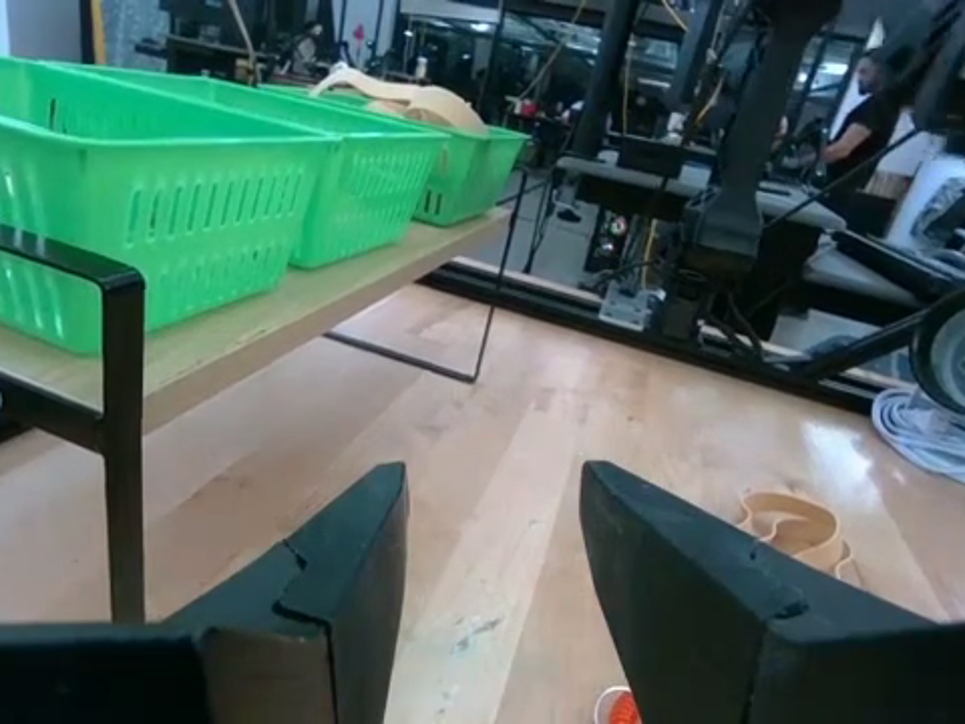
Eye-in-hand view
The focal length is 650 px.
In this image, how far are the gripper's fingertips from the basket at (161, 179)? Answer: approx. 11.1cm
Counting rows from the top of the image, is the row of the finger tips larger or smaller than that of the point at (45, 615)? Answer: smaller
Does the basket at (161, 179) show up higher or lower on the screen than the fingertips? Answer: higher
